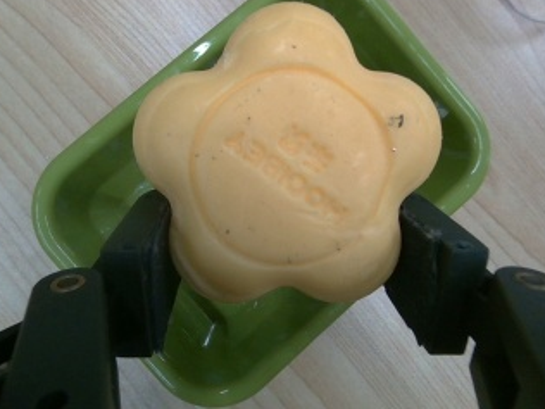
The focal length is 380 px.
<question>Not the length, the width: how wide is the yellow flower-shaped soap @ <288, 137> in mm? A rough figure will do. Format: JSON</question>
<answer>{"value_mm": 59}</answer>
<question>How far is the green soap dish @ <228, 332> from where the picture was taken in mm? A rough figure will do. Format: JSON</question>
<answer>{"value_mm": 133}</answer>
